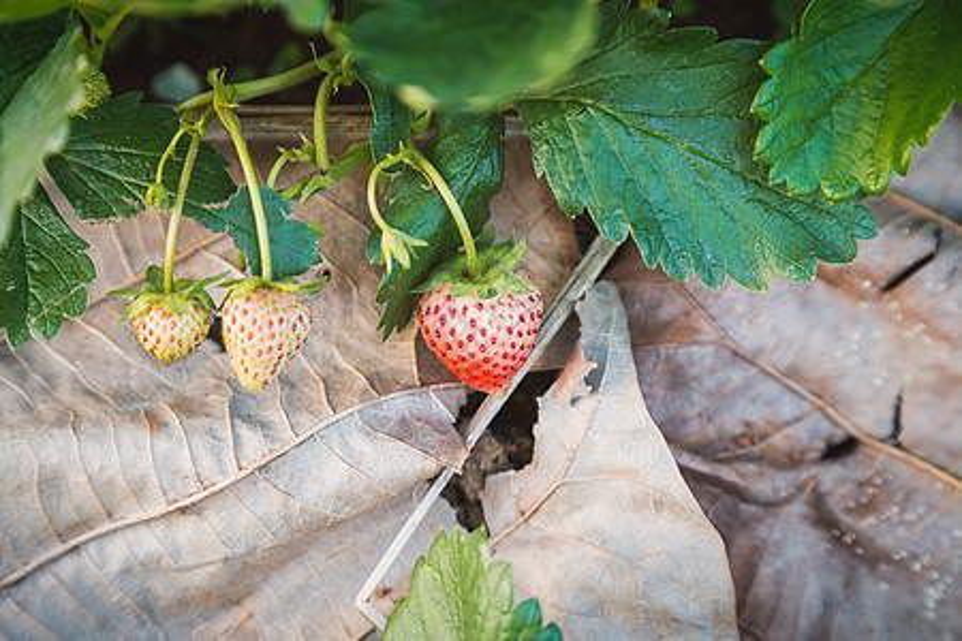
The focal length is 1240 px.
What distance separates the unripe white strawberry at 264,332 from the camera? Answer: 29.5 centimeters
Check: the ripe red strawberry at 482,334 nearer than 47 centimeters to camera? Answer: Yes
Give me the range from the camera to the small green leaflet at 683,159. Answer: 30.1 centimeters
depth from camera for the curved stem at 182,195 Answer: 29.2 centimeters
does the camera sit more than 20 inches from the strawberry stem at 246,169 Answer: No
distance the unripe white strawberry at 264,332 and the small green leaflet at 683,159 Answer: 10.9 centimeters
